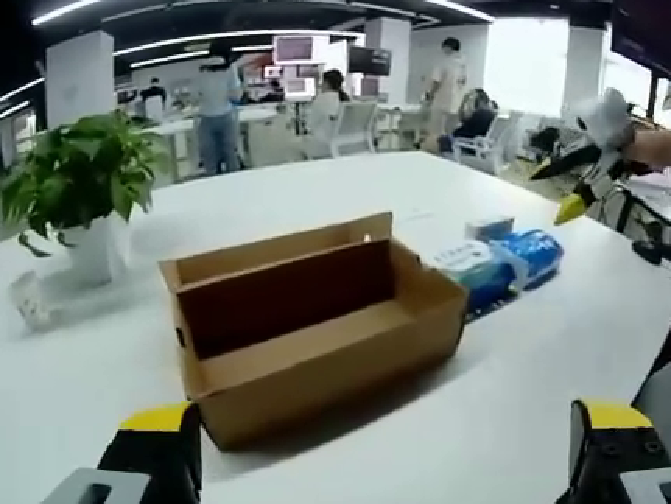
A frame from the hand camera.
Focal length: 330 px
**Question:** What's the distance from my viewpoint to pixel (327, 218)?
**Answer:** Looks like 72.8 cm.

**Question:** how much deeper in the frame is pixel (478, 16) than pixel (360, 294)
**Answer:** Roughly 403.9 cm farther from the camera.

**Question:** Please report the distance between the lens and pixel (432, 165).
**Answer:** Roughly 117.1 cm.

